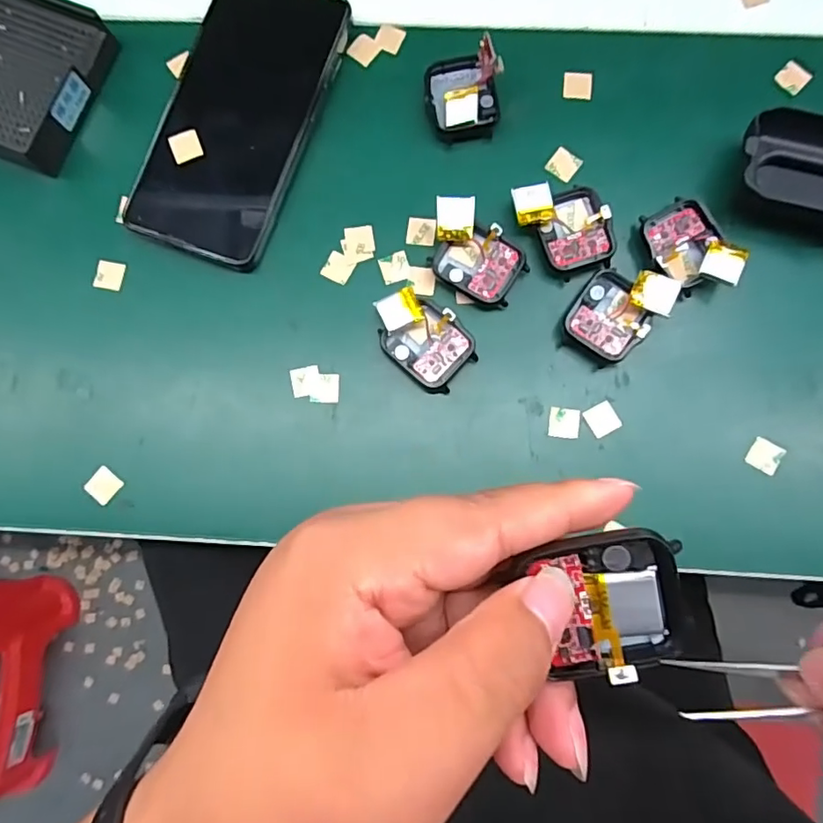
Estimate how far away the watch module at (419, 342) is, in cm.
29.3
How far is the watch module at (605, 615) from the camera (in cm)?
14.9
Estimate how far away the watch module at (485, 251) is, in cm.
29.6
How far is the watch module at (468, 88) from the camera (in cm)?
31.0
